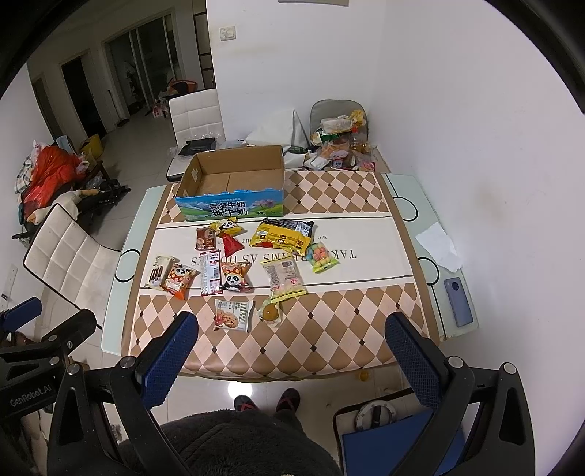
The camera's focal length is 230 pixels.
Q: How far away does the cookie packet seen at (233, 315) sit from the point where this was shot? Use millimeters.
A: 513 millimetres.
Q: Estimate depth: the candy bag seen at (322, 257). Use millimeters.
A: 608 millimetres.
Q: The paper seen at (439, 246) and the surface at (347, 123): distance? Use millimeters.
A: 918 millimetres.
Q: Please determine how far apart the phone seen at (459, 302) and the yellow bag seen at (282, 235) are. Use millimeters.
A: 574 millimetres.
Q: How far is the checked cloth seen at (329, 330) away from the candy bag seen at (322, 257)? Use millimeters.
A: 195 millimetres.
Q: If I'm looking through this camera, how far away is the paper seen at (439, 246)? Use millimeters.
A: 637 millimetres.
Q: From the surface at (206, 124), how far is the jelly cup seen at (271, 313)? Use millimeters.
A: 1511 millimetres.
